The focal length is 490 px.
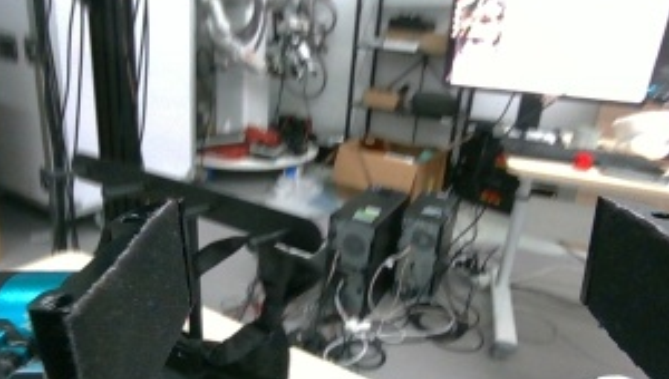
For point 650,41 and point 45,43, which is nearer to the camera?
point 45,43

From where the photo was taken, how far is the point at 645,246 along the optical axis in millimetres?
83

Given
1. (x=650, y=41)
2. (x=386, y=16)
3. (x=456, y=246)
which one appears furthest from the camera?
(x=386, y=16)

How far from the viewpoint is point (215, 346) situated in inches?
16.89

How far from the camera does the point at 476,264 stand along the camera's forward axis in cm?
201.8

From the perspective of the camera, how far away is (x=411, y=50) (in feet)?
9.705

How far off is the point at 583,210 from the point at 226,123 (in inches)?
86.04

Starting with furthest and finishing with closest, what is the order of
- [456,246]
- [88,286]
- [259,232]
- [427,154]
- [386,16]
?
[386,16] > [427,154] > [456,246] > [259,232] > [88,286]

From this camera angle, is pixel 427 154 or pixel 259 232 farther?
pixel 427 154

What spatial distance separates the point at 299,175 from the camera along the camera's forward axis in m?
3.116

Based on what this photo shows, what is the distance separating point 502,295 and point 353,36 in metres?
1.870

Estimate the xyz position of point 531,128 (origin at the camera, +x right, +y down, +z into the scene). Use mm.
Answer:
(681, -211, 1672)

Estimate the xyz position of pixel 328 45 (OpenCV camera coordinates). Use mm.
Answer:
(-36, -996, 3391)

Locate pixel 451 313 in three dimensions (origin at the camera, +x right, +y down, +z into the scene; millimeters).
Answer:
(416, 439, 1703)

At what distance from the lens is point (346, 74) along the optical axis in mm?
3372

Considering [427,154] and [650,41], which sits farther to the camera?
[427,154]

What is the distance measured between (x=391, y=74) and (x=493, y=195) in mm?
1125

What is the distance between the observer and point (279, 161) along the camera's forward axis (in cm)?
292.6

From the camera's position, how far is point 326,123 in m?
3.534

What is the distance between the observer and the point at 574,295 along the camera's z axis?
193.3 centimetres

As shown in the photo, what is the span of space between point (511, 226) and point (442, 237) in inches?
9.87

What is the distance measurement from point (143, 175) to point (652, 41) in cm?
155.7

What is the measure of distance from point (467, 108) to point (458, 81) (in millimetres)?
1419
